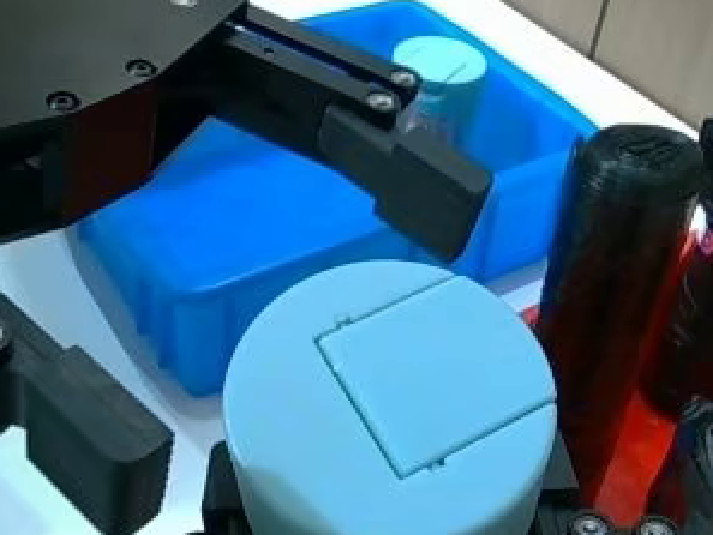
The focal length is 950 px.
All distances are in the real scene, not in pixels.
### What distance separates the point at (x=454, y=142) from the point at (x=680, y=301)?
About 6.0 inches

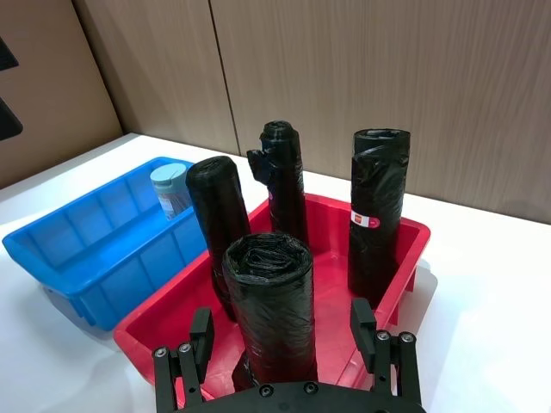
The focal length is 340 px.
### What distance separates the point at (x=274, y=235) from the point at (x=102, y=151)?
About 29.5 inches

